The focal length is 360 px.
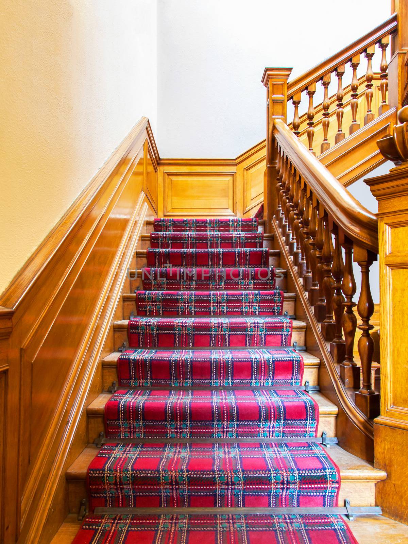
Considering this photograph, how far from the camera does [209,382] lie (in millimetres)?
1507

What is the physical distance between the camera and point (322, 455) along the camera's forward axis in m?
1.21

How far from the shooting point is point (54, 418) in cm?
109

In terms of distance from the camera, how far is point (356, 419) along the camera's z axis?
1.22 metres

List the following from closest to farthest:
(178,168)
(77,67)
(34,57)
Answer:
(34,57)
(77,67)
(178,168)

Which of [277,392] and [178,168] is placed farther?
[178,168]

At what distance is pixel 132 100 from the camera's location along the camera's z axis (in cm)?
252

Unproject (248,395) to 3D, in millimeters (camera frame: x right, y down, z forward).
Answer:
(175, 487, 1425)

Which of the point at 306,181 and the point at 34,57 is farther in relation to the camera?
the point at 306,181

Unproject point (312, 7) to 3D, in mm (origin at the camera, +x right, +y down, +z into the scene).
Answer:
(1191, -2901, 3967)

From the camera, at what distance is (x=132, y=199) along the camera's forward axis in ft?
7.49

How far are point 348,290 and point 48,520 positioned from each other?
1.18m

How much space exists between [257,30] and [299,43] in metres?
0.48

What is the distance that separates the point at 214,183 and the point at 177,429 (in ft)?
9.59

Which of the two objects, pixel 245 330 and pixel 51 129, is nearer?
pixel 51 129

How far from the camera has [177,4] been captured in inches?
155

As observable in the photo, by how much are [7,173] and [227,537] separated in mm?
1118

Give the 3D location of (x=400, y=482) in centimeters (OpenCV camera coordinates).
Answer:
(58, 63, 108)

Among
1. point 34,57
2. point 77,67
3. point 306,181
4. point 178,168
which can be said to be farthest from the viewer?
point 178,168

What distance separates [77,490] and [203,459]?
15.8 inches

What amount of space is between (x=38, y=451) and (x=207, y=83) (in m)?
3.94

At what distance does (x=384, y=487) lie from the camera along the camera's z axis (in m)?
1.11

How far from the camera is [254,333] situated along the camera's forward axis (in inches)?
66.7
